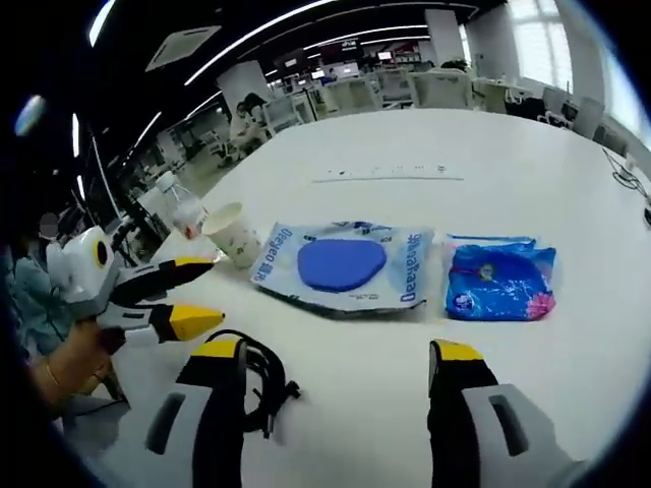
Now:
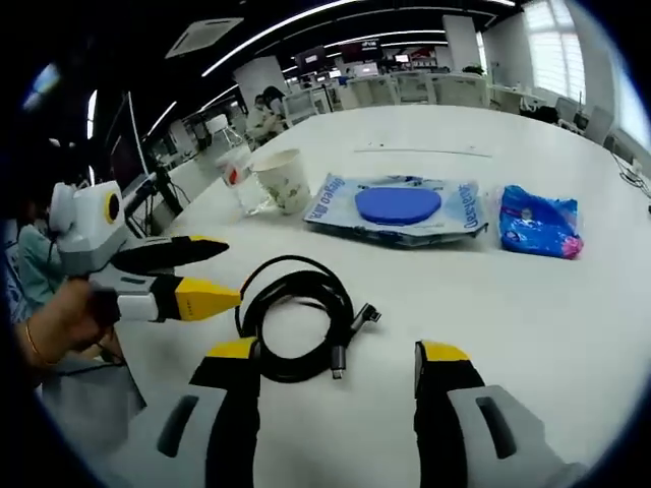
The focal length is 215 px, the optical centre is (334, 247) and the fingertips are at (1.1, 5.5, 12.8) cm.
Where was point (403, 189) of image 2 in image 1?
[348, 242]
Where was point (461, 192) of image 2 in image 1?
[409, 247]
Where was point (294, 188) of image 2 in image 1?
[240, 246]
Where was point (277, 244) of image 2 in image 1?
[228, 305]
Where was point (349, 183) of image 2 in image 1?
[296, 233]
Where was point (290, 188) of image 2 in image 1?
[236, 247]
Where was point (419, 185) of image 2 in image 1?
[367, 234]
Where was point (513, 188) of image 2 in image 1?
[466, 248]
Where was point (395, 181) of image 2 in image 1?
[342, 229]
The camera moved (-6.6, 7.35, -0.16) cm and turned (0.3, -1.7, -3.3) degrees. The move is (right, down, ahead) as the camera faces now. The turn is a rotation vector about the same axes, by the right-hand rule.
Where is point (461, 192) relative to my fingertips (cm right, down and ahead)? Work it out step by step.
Same point in image 1: (409, 247)
Lens distortion: too large to triangulate
Estimated depth: about 22.5 cm
Right of the camera: about 15.6 cm
Down from the camera: about -6.8 cm
From the fingertips = (right, down, depth) - fingertips = (15.6, -6.8, 22.5) - (1.1, 5.5, 12.8) = (14.5, -12.3, 9.7) cm
Between the fingers? no
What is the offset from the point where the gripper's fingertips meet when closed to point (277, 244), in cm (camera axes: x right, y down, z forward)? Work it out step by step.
Same point in image 1: (228, 305)
Lens distortion: too large to triangulate
Estimated depth: about 27.1 cm
Right of the camera: about -7.4 cm
Down from the camera: about -0.4 cm
From the fingertips = (right, down, depth) - fingertips = (-7.4, -0.4, 27.1) - (1.1, 5.5, 12.8) = (-8.5, -5.9, 14.3) cm
Between the fingers? no
